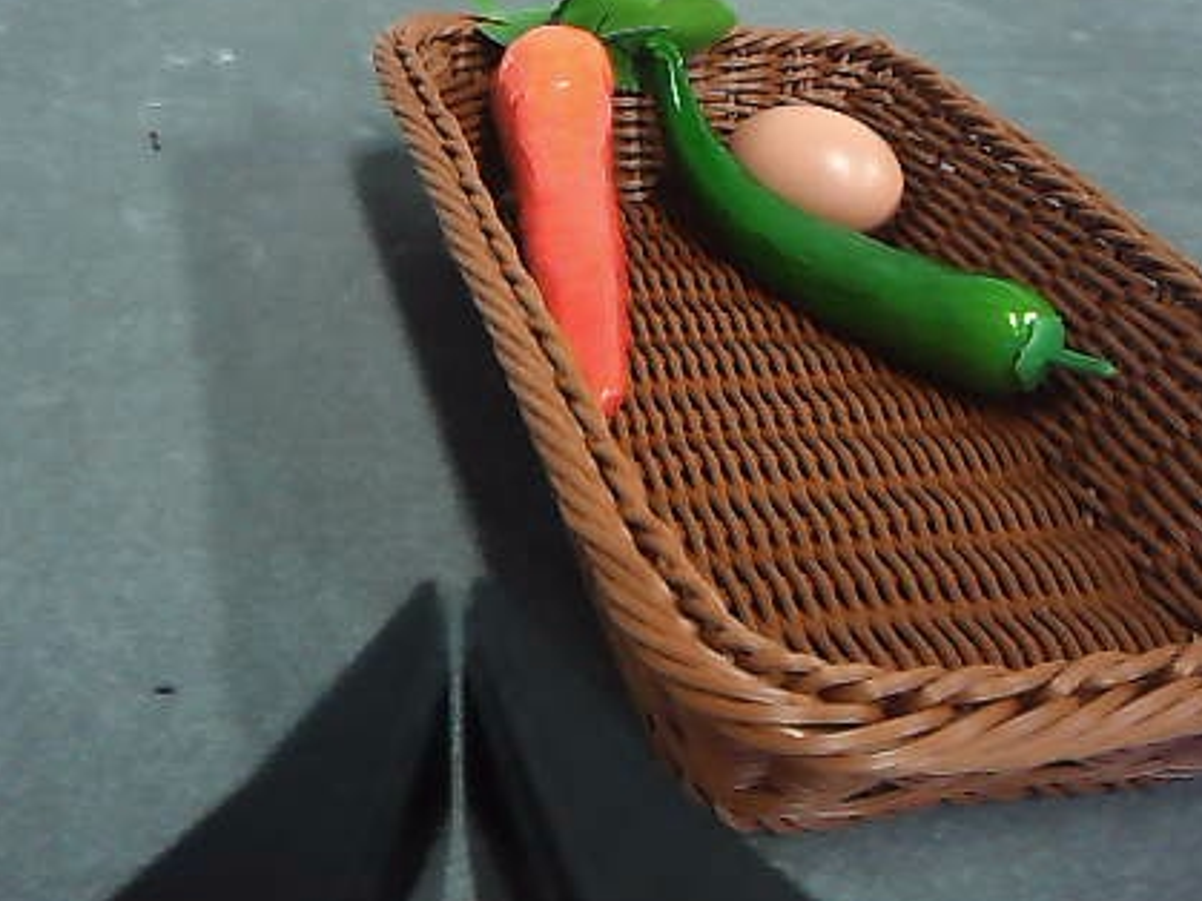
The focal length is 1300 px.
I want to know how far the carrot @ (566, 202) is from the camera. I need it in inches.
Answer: About 14.3 in
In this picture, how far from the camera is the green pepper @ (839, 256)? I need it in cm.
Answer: About 38.3 cm
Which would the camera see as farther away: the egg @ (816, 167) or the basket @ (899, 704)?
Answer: The egg
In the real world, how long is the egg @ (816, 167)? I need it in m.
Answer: About 0.056 m
